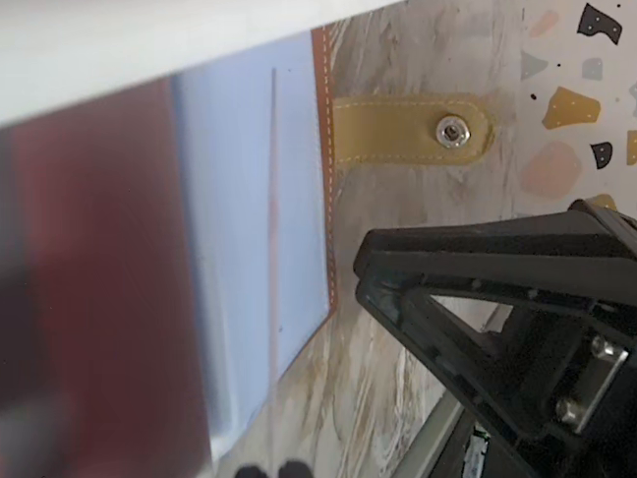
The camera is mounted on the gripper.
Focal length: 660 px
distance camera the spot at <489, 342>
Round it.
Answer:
9 inches.
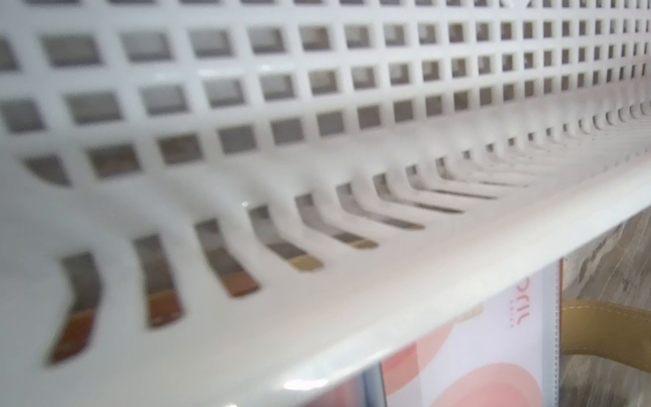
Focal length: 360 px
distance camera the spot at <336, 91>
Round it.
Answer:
3 inches.
